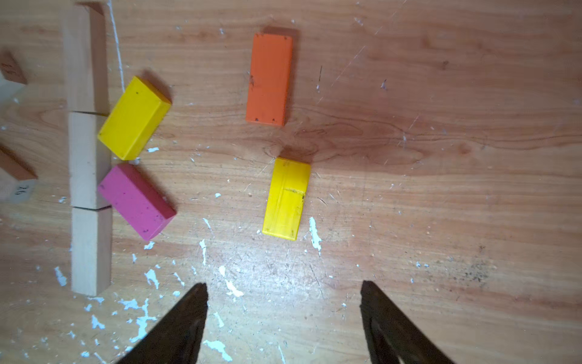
need width of the orange block
Measure in millimeters. Roughly is fine. Just the number.

30

